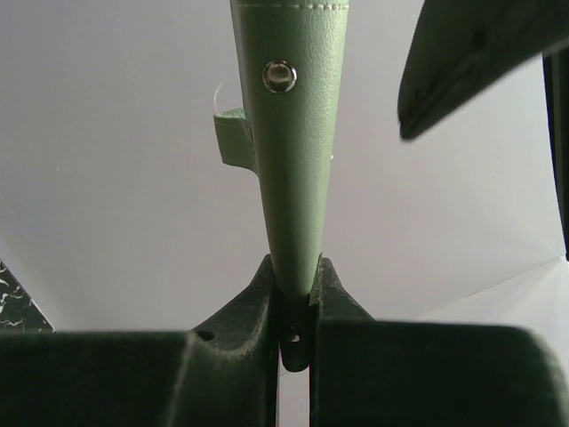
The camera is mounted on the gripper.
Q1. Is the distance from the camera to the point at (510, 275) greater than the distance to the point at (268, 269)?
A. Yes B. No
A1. A

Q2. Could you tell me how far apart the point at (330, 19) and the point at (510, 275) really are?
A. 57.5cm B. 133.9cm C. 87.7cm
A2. C

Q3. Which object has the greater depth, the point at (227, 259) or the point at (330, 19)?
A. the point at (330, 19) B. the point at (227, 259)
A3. B

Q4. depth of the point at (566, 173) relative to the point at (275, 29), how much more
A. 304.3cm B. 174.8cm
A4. B

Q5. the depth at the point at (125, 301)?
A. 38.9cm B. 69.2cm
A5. B

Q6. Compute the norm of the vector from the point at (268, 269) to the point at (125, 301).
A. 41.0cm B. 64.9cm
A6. B

